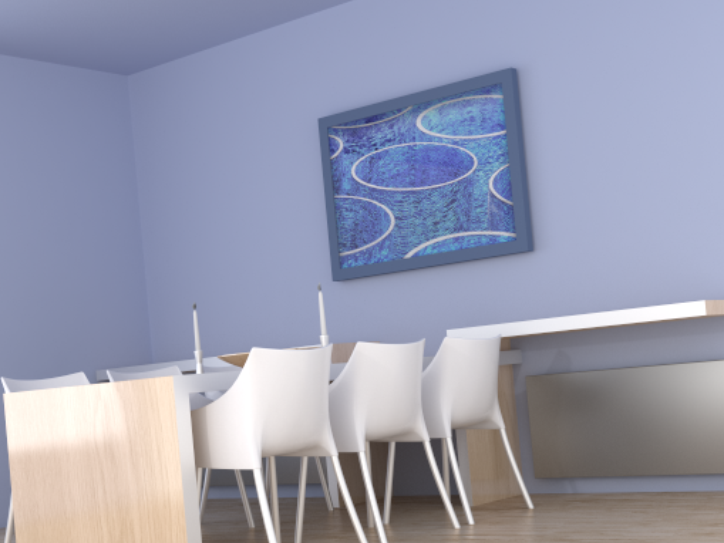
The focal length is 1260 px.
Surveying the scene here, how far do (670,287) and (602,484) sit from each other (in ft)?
3.26

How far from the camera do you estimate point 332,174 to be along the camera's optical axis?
6.95 m

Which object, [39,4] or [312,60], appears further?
[312,60]

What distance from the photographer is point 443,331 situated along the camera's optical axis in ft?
21.5

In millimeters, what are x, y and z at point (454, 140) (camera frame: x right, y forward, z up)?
(468, 6449, 663)

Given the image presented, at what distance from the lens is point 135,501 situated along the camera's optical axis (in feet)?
15.0

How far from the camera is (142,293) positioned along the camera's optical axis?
26.1 ft

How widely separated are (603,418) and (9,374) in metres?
3.36

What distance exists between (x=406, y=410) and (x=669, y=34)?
216 centimetres

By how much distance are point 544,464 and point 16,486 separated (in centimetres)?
251

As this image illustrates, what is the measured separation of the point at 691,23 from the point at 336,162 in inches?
81.8

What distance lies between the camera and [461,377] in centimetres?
539

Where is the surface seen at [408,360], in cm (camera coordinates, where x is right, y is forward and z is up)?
(19, 504, -36)

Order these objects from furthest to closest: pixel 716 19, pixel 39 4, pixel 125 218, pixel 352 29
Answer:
pixel 125 218 > pixel 352 29 > pixel 39 4 > pixel 716 19

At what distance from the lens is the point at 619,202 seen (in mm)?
5945

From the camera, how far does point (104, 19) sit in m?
6.88

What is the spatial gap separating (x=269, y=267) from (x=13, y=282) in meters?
1.46

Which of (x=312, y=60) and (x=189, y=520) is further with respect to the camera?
(x=312, y=60)

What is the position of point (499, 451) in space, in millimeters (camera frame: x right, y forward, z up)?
(674, 6116, -879)

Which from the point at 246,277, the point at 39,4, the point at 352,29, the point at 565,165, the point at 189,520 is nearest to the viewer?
the point at 189,520

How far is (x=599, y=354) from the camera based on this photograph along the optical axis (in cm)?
599

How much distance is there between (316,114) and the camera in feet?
23.4
